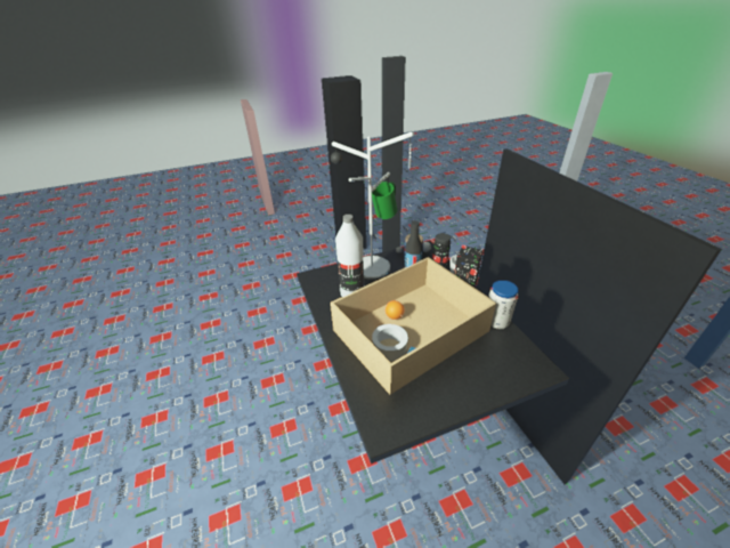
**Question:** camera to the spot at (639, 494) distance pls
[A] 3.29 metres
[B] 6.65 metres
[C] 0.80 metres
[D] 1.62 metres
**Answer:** [D]

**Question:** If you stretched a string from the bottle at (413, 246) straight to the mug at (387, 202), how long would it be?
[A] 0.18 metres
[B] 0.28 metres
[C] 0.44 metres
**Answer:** [A]

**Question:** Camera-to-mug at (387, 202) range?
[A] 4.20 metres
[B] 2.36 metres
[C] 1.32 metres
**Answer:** [C]

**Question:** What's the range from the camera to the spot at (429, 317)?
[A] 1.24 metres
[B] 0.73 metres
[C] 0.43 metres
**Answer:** [A]

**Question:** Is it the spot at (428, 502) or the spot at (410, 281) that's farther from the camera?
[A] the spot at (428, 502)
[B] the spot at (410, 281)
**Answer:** [A]

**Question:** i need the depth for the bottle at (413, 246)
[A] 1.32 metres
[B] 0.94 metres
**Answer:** [A]

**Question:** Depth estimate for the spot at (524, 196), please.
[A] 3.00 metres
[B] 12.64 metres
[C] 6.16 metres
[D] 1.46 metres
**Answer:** [D]

